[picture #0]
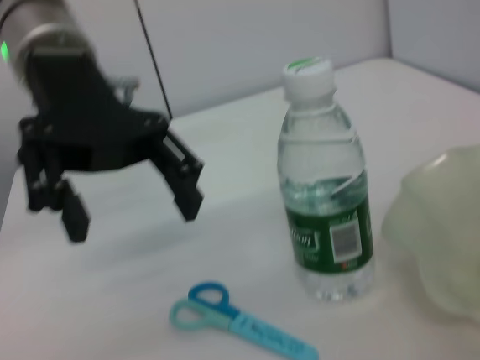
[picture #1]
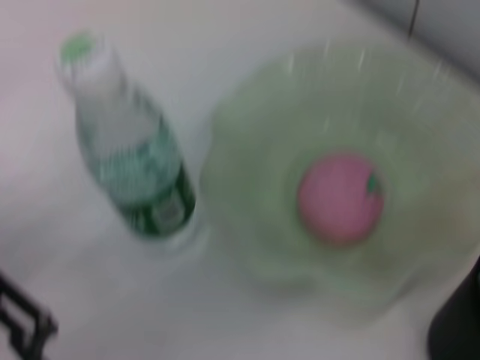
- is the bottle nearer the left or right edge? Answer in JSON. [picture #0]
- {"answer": "right"}
